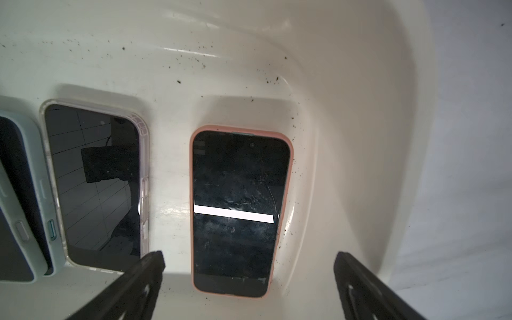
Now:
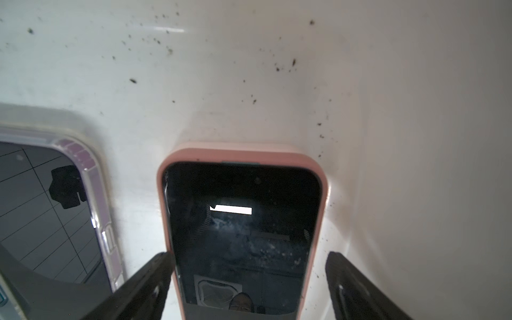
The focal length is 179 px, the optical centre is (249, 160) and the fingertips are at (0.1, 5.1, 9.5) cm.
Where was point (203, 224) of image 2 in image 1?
[214, 175]
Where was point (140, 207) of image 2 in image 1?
[169, 168]
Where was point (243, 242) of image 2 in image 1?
[240, 189]
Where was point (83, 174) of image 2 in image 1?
[140, 137]
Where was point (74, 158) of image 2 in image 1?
[137, 125]
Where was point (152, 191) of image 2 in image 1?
[179, 156]
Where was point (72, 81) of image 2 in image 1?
[141, 79]
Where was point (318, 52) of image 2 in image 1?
[291, 74]
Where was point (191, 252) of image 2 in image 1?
[204, 197]
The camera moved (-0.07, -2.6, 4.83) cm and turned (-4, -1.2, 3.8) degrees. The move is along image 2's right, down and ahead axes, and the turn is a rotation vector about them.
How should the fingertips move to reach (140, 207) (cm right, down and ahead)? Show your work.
Match in image 1: (169, 168)
Lens distortion: small
Corrected for the turn = (169, 168) rotated by (4, 1.2, -3.8) degrees = (174, 161)
Parallax in y = 161 − 207 = -46 px
Pixels from centre = 161 − 160 = 1 px
Depth = (focal length × move down − pixels from centre × move ahead) ÷ parallax = (179 × (-2.6) − 1 × 4.83) ÷ (-46) = (-465.4 − 4.83) ÷ (-46) = -470.23 ÷ (-46) = 10.2 cm
Right of the camera ≈ -6.2 cm
Down from the camera ≈ 2.5 cm
Offset = (right, down, depth) − fingertips = (-6.2, 2.5, 10.2) − (0.1, 5.1, 9.5) = (-6.3, -2.6, 0.7) cm
Between the fingers? no
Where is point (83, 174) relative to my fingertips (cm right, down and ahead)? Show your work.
Match in image 1: (140, 137)
Lens distortion: small
Corrected for the turn = (140, 137) rotated by (4, 1.2, -3.8) degrees = (142, 132)
Parallax in x = 142 − 83 = 59 px
Pixels from centre = 142 − 249 = -107 px
Depth = (focal length × move right − pixels from centre × move ahead) ÷ parallax = (179 × (-0.07) − (-107) × 4.83) ÷ 59 = (-12.53 − (-516.81)) ÷ 59 = 504.28 ÷ 59 = 8.5 cm
Right of the camera = (x − centre x) × depth ÷ focal length = (83 − 249) × 8.5 ÷ 179 = -7.9 cm
Down from the camera = (y − centre y) × depth ÷ focal length = (174 − 160) × 8.5 ÷ 179 = 0.7 cm
Offset = (right, down, depth) − fingertips = (-7.9, 0.7, 8.5) − (0.1, 5.1, 9.5) = (-8.0, -4.4, -1.0) cm
Between the fingers? no
